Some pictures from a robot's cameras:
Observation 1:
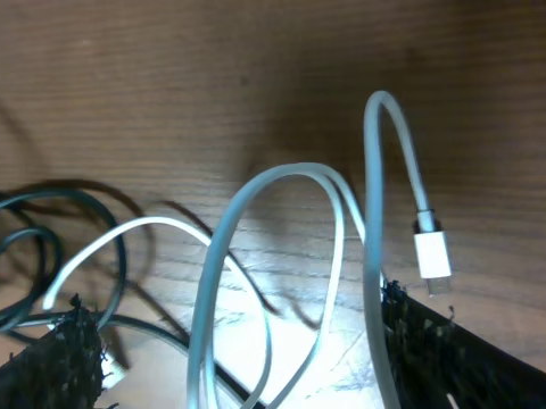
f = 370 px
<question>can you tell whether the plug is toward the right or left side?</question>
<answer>right</answer>
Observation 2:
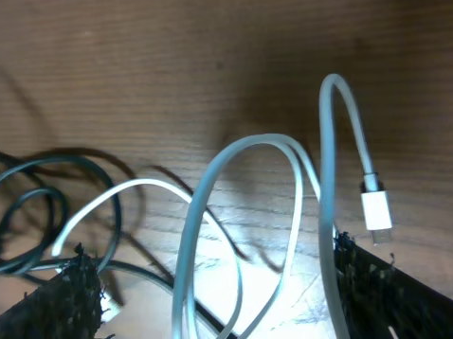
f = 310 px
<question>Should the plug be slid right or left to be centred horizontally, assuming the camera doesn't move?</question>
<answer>left</answer>
